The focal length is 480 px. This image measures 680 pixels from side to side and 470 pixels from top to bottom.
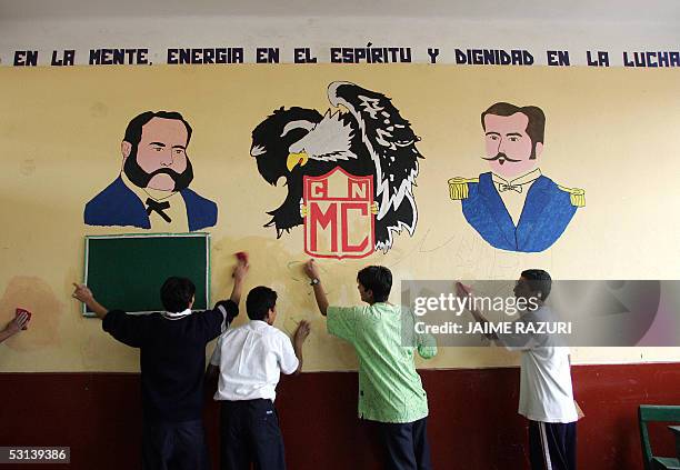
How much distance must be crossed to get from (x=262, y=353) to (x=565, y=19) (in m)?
2.91

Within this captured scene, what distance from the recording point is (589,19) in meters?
3.23

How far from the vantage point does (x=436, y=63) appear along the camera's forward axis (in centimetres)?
314

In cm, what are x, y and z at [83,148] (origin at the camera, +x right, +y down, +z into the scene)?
(-159, -54, 299)

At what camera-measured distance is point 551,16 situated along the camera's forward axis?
320 cm

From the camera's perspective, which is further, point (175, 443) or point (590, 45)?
point (590, 45)

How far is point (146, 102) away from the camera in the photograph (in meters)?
3.03

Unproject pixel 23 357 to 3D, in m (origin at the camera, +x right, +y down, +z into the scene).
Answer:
(-1.88, 0.73, 2.85)

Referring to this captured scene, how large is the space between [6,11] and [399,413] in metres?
3.41

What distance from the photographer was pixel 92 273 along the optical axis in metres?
2.88

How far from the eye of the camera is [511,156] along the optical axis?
10.2 ft

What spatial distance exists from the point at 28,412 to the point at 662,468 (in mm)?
3625

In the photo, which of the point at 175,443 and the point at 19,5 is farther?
the point at 19,5

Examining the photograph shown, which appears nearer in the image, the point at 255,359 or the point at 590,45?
the point at 255,359

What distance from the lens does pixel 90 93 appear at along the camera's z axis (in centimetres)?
303

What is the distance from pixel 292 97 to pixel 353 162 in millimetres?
575

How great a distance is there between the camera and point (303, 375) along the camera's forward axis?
9.36 ft

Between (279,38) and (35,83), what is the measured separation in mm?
1576

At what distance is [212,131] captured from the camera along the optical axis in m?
3.01

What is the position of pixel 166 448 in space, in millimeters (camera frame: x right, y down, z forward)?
(-846, 1037, 2334)

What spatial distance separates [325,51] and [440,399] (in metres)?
2.30
